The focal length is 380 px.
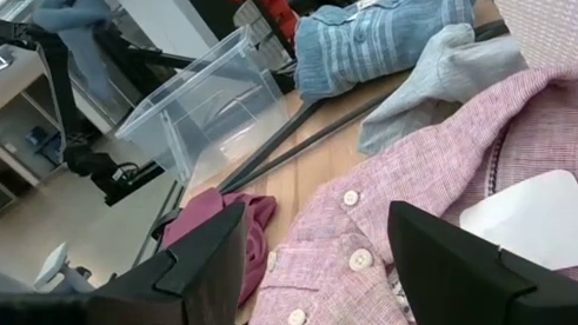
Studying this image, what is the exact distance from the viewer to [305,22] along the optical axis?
554 mm

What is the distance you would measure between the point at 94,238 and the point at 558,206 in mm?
4124

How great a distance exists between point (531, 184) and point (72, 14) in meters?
0.560

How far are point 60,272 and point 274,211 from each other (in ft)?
4.230

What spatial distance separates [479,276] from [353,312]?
0.386ft

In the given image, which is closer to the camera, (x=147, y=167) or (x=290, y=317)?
(x=290, y=317)

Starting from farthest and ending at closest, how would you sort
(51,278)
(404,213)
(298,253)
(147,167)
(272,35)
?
(272,35)
(51,278)
(147,167)
(298,253)
(404,213)

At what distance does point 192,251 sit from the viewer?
0.239 feet

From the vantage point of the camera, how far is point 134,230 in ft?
10.575

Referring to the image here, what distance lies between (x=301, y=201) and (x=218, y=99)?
0.760ft

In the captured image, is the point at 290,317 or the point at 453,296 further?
the point at 290,317

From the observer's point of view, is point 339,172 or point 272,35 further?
point 272,35

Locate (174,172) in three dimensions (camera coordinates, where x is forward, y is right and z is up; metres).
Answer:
(0.625, -0.190, -0.016)

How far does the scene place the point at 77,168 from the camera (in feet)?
2.688

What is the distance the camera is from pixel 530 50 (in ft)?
0.706

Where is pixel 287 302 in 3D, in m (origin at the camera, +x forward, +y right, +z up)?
(0.213, -0.001, -0.077)

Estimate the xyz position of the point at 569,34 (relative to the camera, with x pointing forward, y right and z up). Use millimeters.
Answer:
(163, 120, 55)

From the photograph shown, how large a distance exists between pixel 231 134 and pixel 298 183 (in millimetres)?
188

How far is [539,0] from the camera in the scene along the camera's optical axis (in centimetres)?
16.9

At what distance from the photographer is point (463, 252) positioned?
7.4 cm

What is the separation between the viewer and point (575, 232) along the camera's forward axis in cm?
14.0

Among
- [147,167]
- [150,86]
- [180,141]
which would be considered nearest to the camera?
[180,141]

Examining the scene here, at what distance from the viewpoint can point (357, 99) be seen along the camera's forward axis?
0.521 metres
